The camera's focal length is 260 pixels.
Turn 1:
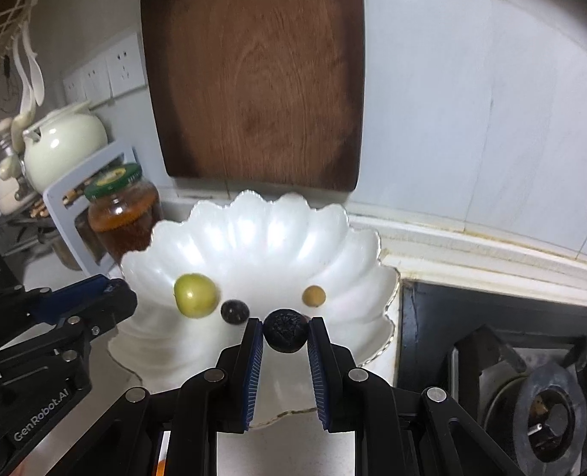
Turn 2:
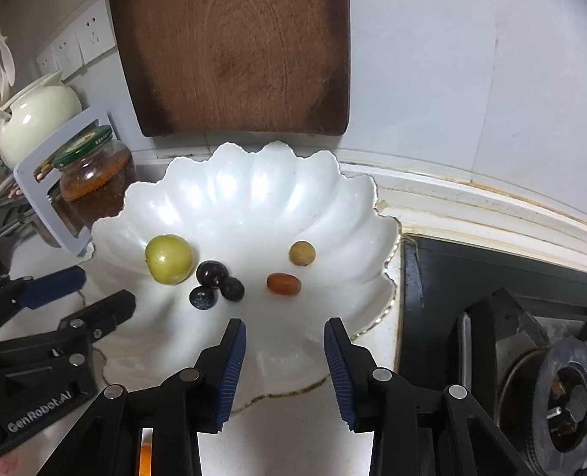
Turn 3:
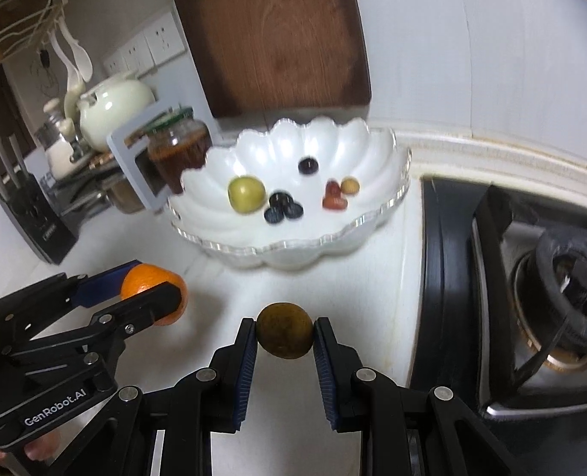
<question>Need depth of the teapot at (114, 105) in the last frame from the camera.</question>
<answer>13.1 inches.</answer>
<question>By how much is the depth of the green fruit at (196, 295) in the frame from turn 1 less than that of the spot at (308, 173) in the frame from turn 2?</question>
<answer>1.6 inches.</answer>
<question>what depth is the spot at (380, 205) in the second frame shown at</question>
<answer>11.9 inches.</answer>
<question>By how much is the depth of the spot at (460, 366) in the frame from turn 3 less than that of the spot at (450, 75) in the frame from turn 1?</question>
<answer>1.9 inches.</answer>
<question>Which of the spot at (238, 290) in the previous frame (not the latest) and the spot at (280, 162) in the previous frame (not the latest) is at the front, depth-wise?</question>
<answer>The spot at (238, 290) in the previous frame (not the latest).</answer>
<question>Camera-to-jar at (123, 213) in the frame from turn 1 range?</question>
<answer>10.3 inches.</answer>
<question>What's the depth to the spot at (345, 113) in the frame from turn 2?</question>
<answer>8.8 inches.</answer>
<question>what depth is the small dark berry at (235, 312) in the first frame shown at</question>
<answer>9.6 inches.</answer>
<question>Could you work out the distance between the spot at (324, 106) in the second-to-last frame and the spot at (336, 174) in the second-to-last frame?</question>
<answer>2.8 inches.</answer>
